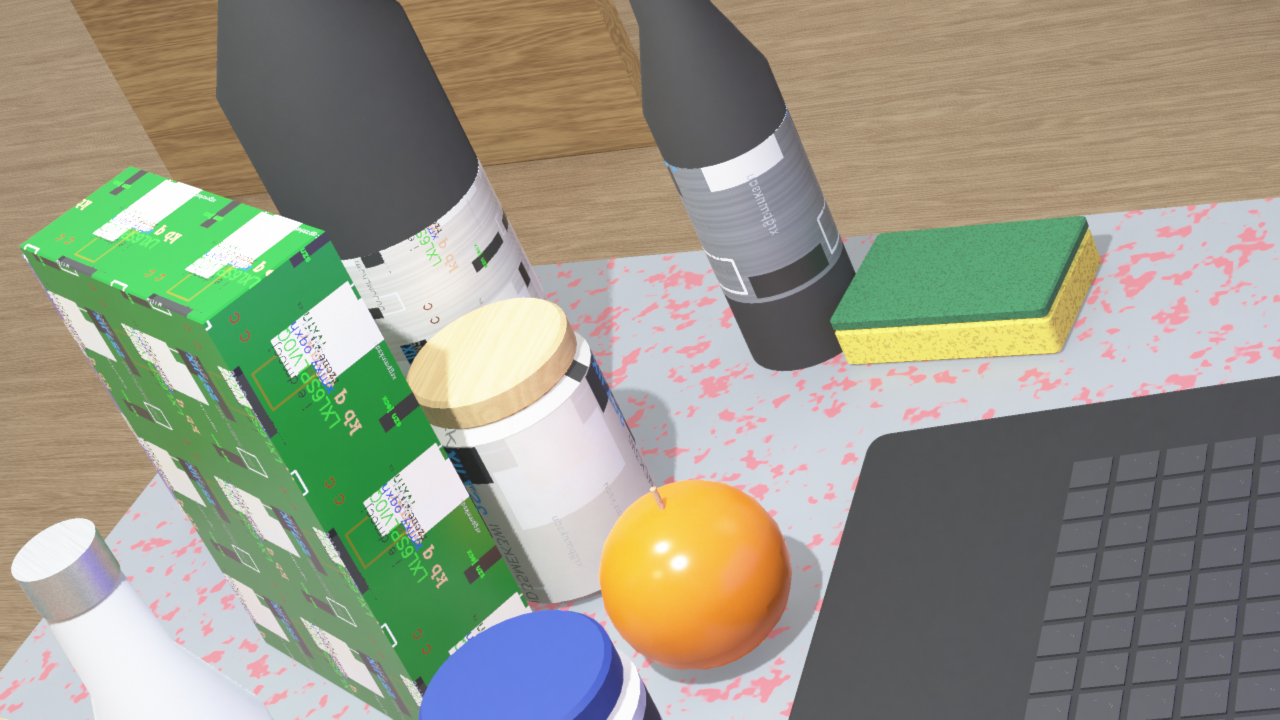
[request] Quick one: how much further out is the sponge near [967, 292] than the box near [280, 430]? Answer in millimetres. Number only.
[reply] 168
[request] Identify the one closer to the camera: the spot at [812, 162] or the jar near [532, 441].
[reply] jar near [532, 441]
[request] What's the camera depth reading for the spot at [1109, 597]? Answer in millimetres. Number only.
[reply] 927
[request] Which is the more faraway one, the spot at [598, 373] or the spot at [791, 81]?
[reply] spot at [791, 81]
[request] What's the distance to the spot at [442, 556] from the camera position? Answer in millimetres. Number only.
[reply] 993
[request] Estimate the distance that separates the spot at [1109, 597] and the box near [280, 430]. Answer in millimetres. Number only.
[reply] 315
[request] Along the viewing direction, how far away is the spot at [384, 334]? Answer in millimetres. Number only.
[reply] 1089
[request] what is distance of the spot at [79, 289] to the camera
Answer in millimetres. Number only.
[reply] 1000
